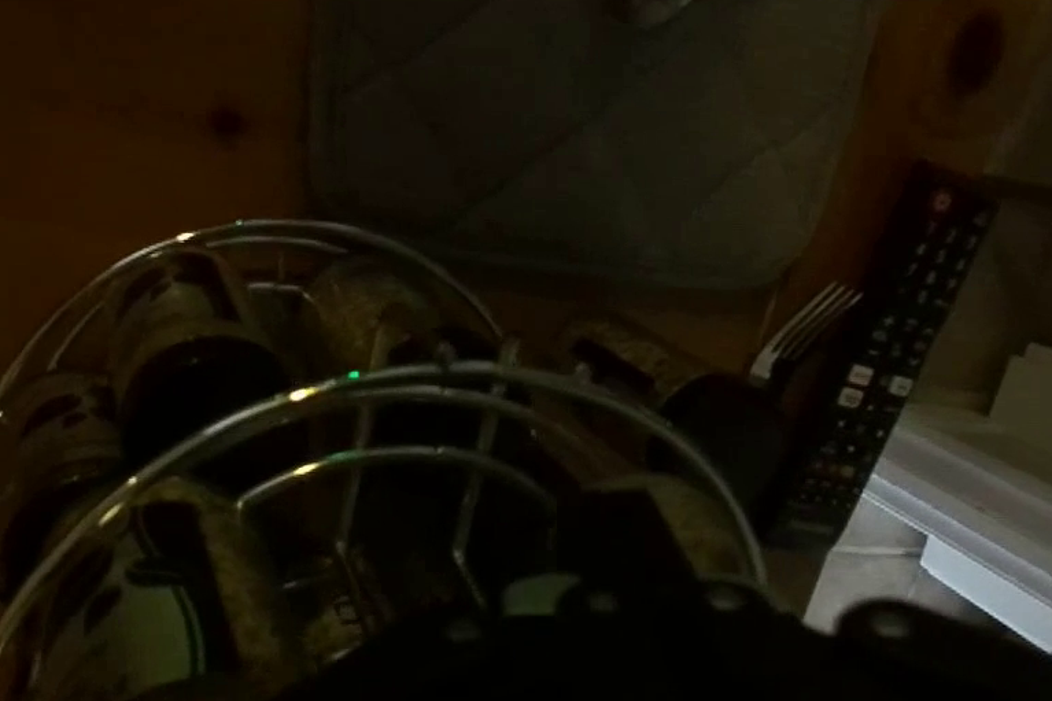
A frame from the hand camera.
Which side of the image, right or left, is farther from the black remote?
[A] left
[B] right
A
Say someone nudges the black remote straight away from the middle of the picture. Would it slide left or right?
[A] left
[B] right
B
